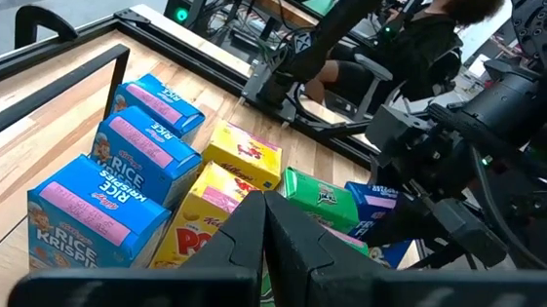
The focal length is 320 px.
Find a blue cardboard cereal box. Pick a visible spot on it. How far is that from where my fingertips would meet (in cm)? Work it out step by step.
Where the fingertips would meet: at (266, 206), depth: about 11.0 cm
Blue cardboard cereal box: at (97, 222), depth: about 17.5 cm
Forward = object depth - fingertip depth = 17.5 - 11.0 = 6.5 cm
Right of the fingertips: about -8.8 cm
Down from the fingertips: about 2.1 cm
Straight-line distance = sqrt(forward^2 + right^2 + down^2) = sqrt(6.5^2 + (-8.8)^2 + 2.1^2) = 11.1 cm
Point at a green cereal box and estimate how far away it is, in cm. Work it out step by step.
Location: (325, 201)
Edges: (283, 186), (358, 217)
Apparent span = sqrt((358 - 283)^2 + (217 - 186)^2) = 81 px
Actual span: about 7.5 cm
Distance from the camera = focal length * actual span / apparent span = 320 * 7.5 / 81 = 29.6 cm
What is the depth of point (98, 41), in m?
0.610
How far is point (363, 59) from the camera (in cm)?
184.1
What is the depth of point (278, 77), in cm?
65.1
